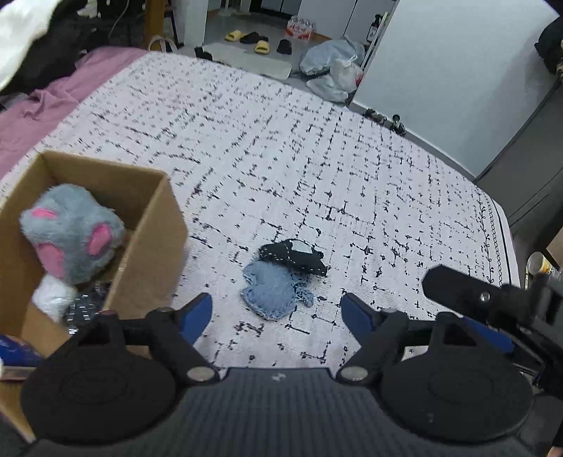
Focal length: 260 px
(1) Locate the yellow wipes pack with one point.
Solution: Can't see any yellow wipes pack
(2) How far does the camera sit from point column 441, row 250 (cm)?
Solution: 33.3 cm
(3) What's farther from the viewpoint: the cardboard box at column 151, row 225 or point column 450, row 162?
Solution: Point column 450, row 162
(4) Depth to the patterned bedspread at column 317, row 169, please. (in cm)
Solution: 35.7 cm
